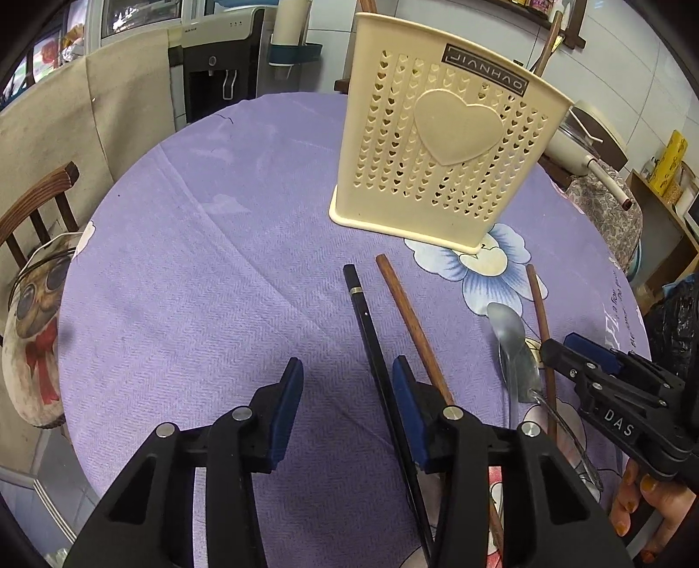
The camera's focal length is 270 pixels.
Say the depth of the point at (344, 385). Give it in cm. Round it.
Around 13 centimetres.
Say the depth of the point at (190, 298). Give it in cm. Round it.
Around 14 centimetres.
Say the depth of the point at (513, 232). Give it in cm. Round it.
Around 24 centimetres.
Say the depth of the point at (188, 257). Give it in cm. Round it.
Around 16 centimetres.
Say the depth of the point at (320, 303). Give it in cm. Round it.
Around 16 centimetres.
